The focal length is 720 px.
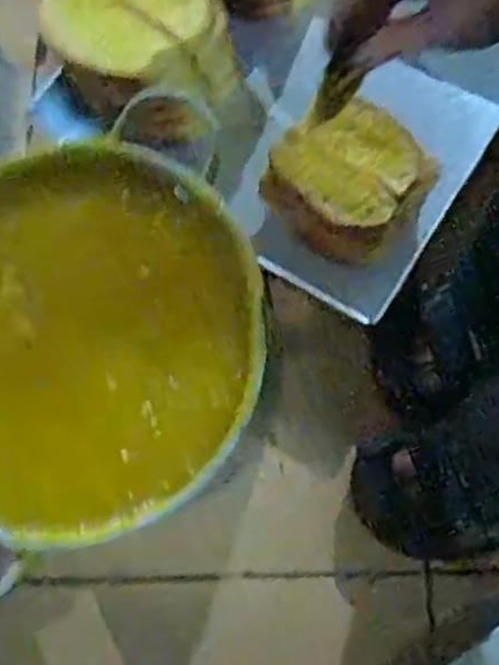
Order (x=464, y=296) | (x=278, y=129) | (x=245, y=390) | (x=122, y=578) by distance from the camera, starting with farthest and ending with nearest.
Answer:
(x=278, y=129) > (x=122, y=578) > (x=464, y=296) > (x=245, y=390)

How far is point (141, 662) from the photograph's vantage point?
652 mm

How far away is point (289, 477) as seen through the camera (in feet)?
2.189

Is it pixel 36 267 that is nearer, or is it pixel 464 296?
pixel 36 267

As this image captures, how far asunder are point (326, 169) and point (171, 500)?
0.326 metres

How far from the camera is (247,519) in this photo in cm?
66.8

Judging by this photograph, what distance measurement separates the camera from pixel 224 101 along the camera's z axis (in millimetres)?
777

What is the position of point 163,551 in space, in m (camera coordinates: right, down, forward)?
(-0.076, 0.200, 0.674)

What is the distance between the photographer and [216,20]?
0.661 meters

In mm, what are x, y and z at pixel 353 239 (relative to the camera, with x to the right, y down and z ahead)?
(100, -87, 666)

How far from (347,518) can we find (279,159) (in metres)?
0.337

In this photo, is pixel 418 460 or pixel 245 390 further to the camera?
pixel 418 460

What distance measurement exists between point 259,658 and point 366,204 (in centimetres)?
41.3

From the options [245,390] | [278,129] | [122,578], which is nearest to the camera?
[245,390]

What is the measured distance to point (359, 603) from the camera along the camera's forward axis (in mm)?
633

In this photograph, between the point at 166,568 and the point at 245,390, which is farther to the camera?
the point at 166,568

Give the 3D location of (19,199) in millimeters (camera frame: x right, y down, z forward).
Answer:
(-165, -98, 551)

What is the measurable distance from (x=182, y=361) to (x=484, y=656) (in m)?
0.330

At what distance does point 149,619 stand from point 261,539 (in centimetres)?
12.0

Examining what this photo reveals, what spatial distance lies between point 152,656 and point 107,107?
21.61 inches

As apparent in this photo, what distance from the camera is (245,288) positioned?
546mm

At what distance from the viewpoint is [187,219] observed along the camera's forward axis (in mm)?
551

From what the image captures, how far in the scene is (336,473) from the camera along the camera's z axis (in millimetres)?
658
